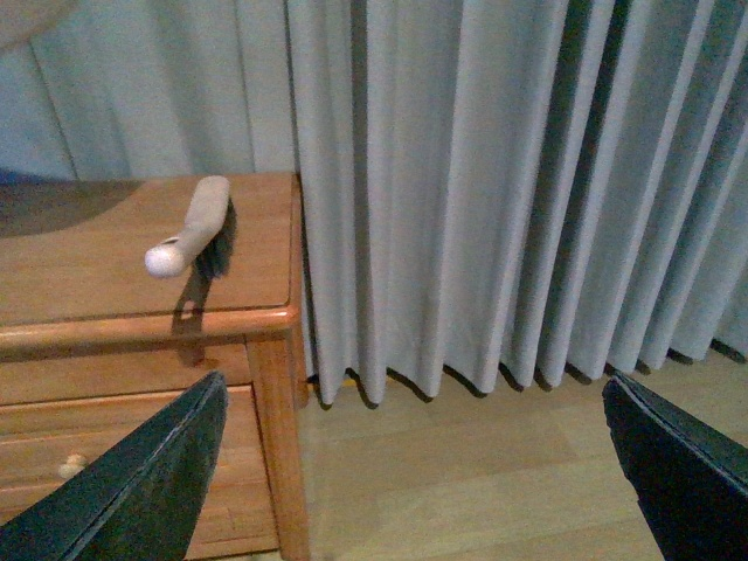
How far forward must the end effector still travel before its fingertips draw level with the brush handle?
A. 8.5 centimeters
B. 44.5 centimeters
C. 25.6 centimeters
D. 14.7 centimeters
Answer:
C
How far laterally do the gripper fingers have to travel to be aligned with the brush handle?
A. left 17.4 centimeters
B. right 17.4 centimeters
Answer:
A
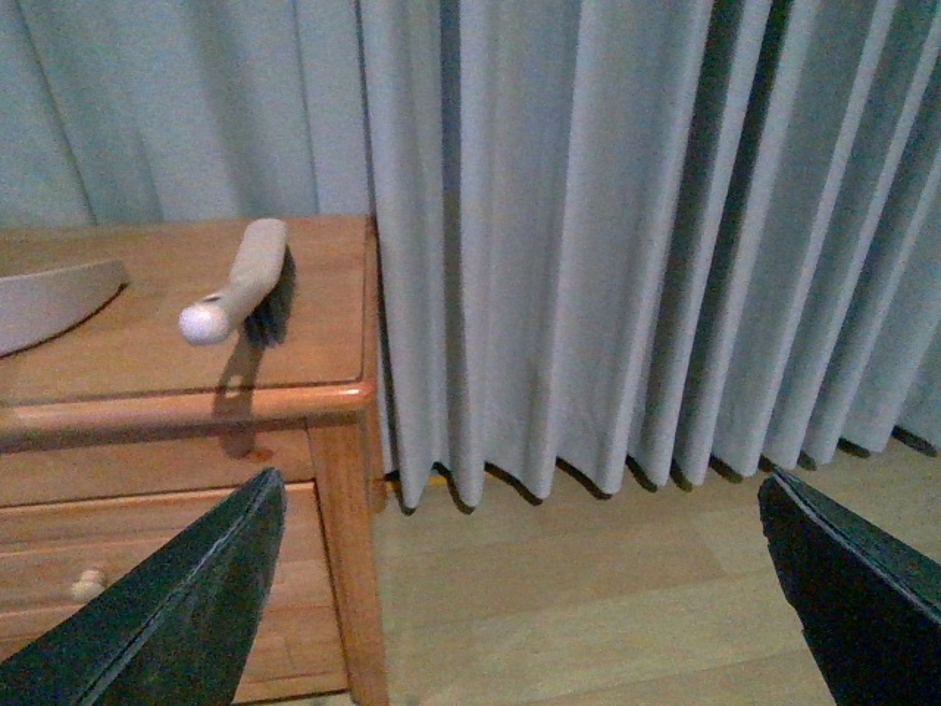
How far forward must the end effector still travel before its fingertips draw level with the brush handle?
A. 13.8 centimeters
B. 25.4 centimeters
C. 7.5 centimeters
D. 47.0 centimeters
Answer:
B
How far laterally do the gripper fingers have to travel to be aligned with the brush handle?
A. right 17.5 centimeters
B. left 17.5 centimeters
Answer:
B
